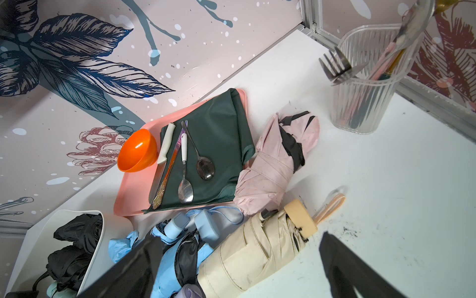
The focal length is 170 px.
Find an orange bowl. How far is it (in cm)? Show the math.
Location: (137, 151)
Edges: (117, 161), (156, 141)
Apparent size = √((156 − 117)² + (161 − 141)²) = 44 px
Real size ≈ 11.8 cm
Distance = focal length × real size / apparent size = 170 × 11.8 / 44 = 45.6 cm
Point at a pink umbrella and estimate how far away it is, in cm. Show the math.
Location: (290, 135)
Edges: (244, 213), (304, 112)
Apparent size = √((304 − 244)² + (213 − 112)²) = 117 px
Real size ≈ 17.6 cm
Distance = focal length × real size / apparent size = 170 × 17.6 / 117 = 25.6 cm
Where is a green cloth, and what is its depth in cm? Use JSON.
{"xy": [219, 128], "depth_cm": 38.8}
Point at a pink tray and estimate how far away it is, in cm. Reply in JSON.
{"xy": [131, 203], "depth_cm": 42.8}
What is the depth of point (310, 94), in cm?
34.7
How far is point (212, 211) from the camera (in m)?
0.295
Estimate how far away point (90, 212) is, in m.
0.375
